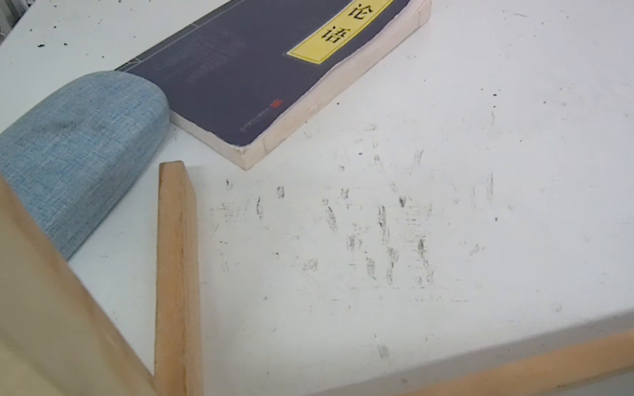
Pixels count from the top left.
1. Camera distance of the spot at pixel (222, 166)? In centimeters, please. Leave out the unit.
26.7
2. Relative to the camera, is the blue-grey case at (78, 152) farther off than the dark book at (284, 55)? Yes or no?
no
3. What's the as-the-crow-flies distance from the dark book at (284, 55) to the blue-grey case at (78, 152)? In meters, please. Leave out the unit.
0.135
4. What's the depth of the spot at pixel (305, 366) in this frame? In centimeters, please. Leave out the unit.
18.8
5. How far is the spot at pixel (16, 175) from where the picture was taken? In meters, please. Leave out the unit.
0.237
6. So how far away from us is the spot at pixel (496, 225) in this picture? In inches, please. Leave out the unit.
8.8
